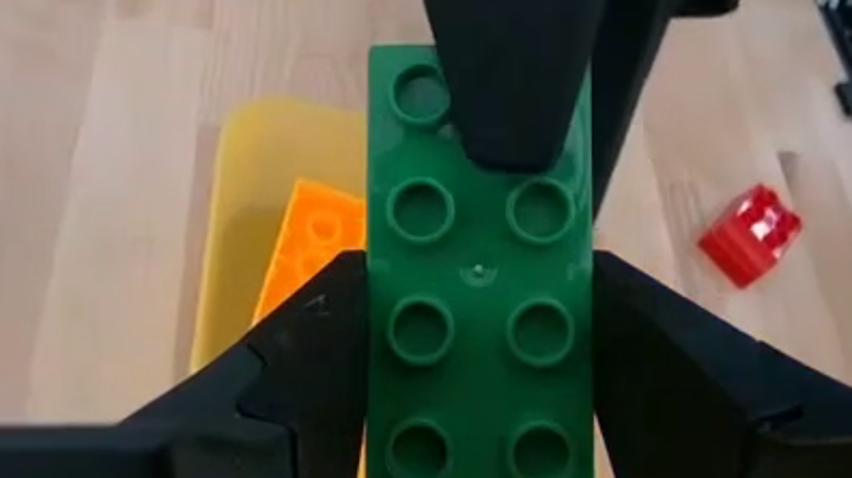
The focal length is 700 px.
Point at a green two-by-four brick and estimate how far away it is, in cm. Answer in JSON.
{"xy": [483, 298], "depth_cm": 9.4}
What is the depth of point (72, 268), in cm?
25.0
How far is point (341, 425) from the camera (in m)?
0.078
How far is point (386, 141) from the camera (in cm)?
9.8
